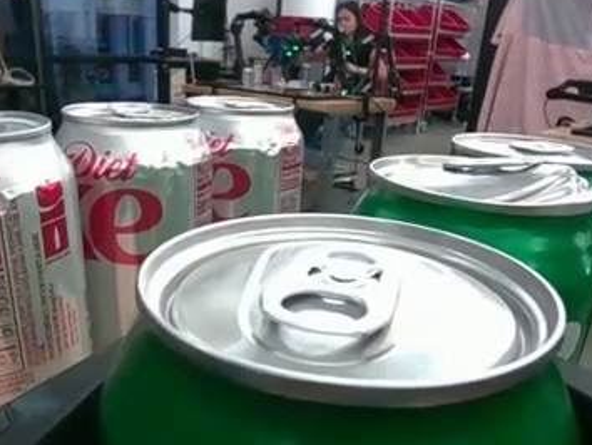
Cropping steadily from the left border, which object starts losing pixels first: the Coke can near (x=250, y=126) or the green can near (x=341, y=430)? the Coke can
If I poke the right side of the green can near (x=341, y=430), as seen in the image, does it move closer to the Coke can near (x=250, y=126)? yes
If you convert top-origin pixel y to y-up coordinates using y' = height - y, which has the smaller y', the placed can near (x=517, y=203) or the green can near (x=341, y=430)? the green can
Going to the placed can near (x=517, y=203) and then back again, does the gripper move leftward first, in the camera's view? no
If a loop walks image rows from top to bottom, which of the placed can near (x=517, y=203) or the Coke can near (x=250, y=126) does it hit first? the Coke can
